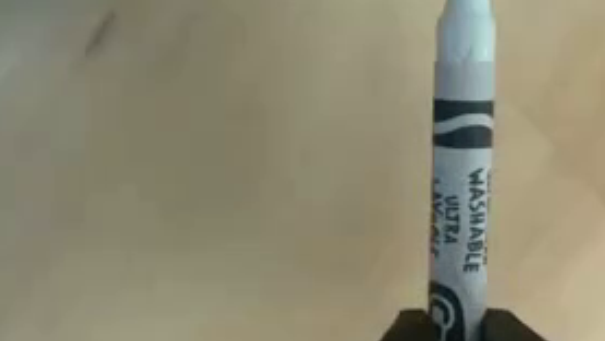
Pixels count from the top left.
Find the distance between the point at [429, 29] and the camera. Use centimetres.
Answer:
I'd say 11.3 centimetres.
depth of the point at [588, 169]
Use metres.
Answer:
Around 0.122 metres.
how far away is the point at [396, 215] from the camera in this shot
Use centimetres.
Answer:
11.9 centimetres, roughly.
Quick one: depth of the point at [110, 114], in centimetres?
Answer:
Somewhere near 10.9 centimetres.
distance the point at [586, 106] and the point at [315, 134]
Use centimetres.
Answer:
approx 4.8 centimetres
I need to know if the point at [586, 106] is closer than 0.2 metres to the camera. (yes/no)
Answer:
yes
